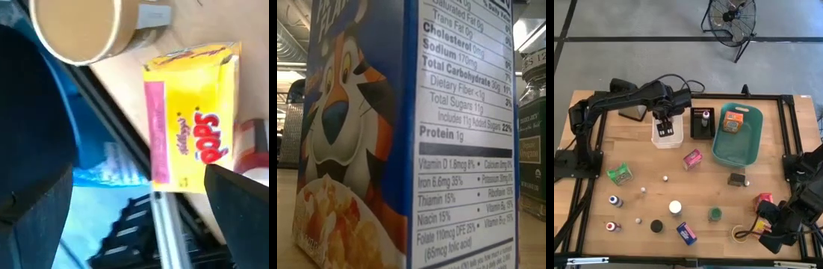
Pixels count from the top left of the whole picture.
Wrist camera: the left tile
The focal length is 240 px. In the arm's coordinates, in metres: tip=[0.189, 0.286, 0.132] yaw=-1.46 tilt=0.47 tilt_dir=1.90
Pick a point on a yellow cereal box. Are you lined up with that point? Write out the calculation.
Yellow cereal box: pixel (194, 123)
Where the gripper would land: (174, 127)
Error right in the picture ≈ 0.012 m
Error up in the picture ≈ 0.005 m
Picture right, in the arm's axes = (cos(yaw), sin(yaw)) = (cos(-1.46), sin(-1.46)) = (0.111, -0.994)
Picture up, in the arm's axes = (-sin(yaw), cos(yaw)) = (0.994, 0.111)
Move = error right · picture right + error up · picture up = 0.012 · (0.111, -0.994) + 0.005 · (0.994, 0.111) = (0.006, -0.011) m
Target = tip + move = (0.189, 0.286) + (0.006, -0.011) = (0.195, 0.275) m
Length of the move = √(0.006² + (-0.011)²) = 0.013 m
Lined up (within 0.02 m)? 0.013 < 0.02, so yes
